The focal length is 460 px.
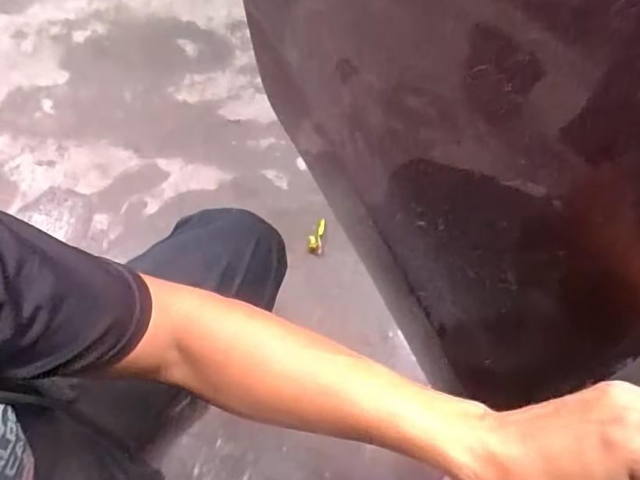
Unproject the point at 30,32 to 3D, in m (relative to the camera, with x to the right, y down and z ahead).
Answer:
(-0.911, -0.652, 1.443)

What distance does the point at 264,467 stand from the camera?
2.672ft

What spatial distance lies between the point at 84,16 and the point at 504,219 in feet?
5.484

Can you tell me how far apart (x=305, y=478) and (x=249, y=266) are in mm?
441

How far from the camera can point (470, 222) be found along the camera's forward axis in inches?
17.41

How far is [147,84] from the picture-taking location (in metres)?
1.431

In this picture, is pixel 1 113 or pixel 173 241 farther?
pixel 1 113

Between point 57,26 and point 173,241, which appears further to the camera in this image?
point 57,26

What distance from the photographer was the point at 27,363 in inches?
10.63

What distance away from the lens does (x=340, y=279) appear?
107.6 centimetres

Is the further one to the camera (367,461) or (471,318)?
(367,461)

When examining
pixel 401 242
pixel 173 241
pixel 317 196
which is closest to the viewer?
pixel 401 242

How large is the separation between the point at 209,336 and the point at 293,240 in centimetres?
81.4

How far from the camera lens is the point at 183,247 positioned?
0.616 meters

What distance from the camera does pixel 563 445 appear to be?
24.7 cm

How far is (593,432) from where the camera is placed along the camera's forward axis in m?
0.238

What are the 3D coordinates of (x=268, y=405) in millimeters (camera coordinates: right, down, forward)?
(-38, 120, 335)

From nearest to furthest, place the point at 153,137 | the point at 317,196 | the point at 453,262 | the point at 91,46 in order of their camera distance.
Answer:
the point at 453,262 → the point at 317,196 → the point at 153,137 → the point at 91,46

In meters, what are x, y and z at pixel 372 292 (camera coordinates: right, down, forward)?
(0.118, 0.117, 1.035)

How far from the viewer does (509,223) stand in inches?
16.14

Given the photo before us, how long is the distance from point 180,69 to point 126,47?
19.1 cm

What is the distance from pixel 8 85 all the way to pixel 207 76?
560mm

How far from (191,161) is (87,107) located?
37.9 cm
